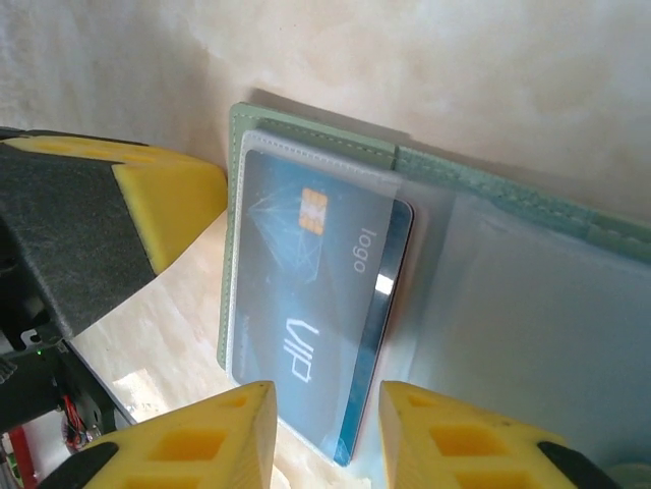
- Using depth, how far is the card holder at (305, 130) from point (197, 452) in millimeters? A rough figure will do.
- roughly 83 mm
- Using depth, how far is the blue credit card at (305, 295) from point (256, 458) in millimeters? A rough figure will do.
- roughly 49 mm
- Using depth, how far is point (444, 52) from point (175, 380) in millimeters? A rough figure will do.
- roughly 206 mm
- Using depth, how far is point (206, 346) from point (465, 323) in millimeters? A rough figure will do.
- roughly 130 mm
- Can you tell how far the card holder at (305, 130) is from the camera in millimeters? A rough figure will do.
- roughly 112 mm
- What's the camera's distance to the blue credit card at (305, 295) in millimeters? A rough figure will do.
- roughly 115 mm
- Between point (432, 321) and point (256, 458), which is at greater depth?
- point (432, 321)
